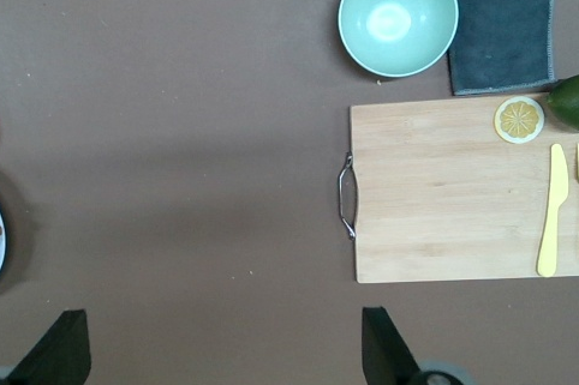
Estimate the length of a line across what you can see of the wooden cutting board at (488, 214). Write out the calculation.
True size ≈ 23.6 cm
Edge pixels: (485, 97), (491, 278)
Apparent size = sqrt((491 - 485)^2 + (278 - 97)^2) = 181 px
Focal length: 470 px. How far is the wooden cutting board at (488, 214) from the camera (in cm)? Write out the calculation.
Depth = focal length * true size / apparent size = 470 * 23.6 / 181 = 61.3 cm
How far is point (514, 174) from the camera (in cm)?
57.9
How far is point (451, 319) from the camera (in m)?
0.62
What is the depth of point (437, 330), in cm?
62.7
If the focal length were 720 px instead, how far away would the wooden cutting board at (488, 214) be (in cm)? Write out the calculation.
Depth = focal length * true size / apparent size = 720 * 23.6 / 181 = 93.9 cm
